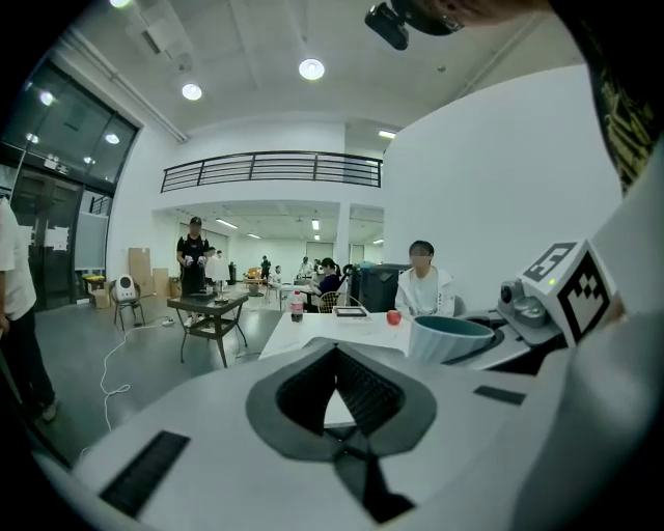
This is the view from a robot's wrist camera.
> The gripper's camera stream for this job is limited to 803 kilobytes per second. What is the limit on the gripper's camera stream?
803 kilobytes per second
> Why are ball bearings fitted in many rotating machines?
They reduce friction between moving parts so that shafts can turn smoothly.
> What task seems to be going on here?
Testing or demonstrating a gripper at a table
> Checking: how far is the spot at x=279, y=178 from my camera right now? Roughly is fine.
313 centimetres
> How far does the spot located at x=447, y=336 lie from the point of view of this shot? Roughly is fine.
10 centimetres
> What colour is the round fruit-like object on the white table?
It is red.
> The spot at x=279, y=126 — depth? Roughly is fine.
317 centimetres
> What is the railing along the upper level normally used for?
It keeps people from falling off the edge of the upper level.
